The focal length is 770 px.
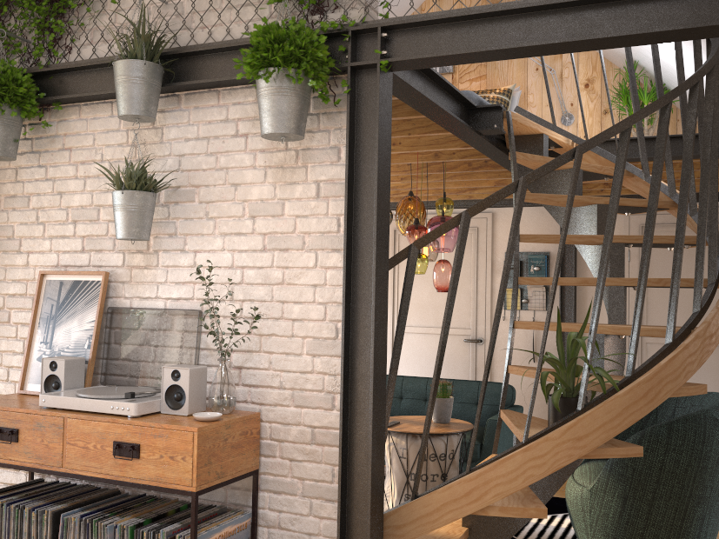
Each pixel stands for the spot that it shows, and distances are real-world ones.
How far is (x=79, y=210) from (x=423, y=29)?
1.86 metres

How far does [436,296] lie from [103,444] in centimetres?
523

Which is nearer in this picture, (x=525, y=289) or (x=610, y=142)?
(x=610, y=142)

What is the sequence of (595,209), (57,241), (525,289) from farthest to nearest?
(525,289) → (595,209) → (57,241)

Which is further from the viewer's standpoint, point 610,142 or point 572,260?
point 572,260

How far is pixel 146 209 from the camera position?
10.7 ft

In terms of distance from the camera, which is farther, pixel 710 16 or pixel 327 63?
pixel 327 63

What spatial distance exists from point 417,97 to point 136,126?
130 cm

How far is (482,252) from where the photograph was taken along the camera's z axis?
302 inches

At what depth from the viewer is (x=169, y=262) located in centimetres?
345

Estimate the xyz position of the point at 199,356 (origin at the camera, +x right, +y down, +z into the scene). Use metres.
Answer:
(-0.70, 0.38, 3.36)

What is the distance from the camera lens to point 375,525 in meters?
2.94

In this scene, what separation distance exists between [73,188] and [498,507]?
7.96 feet

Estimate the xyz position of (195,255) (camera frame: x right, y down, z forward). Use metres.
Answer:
(-0.72, -0.06, 3.40)

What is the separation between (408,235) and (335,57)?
2.17 meters

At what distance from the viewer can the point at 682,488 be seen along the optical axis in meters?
3.82

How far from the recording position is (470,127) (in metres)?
4.08

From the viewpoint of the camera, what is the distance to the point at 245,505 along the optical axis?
10.6 ft

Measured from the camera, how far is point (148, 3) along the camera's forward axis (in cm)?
353

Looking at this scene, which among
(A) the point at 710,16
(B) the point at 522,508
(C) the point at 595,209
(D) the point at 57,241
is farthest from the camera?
(C) the point at 595,209

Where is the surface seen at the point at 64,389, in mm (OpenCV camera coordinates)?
(-1263, 516, 3323)

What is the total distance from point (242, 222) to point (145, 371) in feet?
2.65

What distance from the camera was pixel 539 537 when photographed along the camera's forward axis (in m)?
4.70
